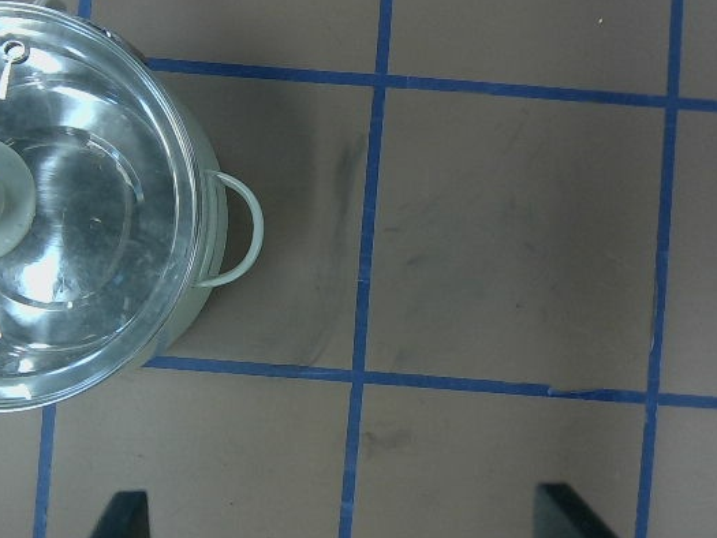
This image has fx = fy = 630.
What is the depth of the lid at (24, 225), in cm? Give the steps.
Actual size ≈ 23.8 cm
Edges: (24, 4), (24, 407)
Size in pixels = 407 - 4 = 403 px
Depth = focal length · actual size / size in pixels = 630 · 23.8 / 403 = 37.2 cm
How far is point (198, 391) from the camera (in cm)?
50.3
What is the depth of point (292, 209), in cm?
50.3
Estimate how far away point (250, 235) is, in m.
0.50
